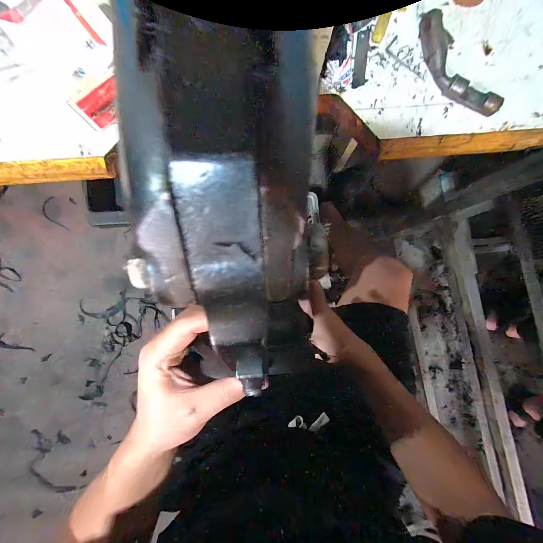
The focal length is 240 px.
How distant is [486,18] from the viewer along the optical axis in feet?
1.174

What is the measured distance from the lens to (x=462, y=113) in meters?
0.344

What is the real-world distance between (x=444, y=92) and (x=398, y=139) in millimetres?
95

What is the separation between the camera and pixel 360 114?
0.339 meters

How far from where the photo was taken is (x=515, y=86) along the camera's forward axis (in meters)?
0.349

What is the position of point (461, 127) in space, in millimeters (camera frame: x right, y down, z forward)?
(274, -208, 345)

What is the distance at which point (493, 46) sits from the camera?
1.169ft

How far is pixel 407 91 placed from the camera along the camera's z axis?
344 mm

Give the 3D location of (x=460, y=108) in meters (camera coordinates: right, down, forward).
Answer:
(0.270, -0.234, 0.343)

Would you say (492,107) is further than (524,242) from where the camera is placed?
No

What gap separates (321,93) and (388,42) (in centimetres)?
12.6

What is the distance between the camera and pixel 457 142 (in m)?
0.357

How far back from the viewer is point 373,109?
0.341 m

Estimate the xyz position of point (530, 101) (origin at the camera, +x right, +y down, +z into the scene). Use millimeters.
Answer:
(379, -248, 351)

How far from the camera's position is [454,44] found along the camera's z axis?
353mm

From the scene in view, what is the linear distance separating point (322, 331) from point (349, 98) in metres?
0.335

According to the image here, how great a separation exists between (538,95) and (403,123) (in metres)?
0.210

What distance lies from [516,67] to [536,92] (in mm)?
47

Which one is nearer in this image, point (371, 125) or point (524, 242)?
point (371, 125)

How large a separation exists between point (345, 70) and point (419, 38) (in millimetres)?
135
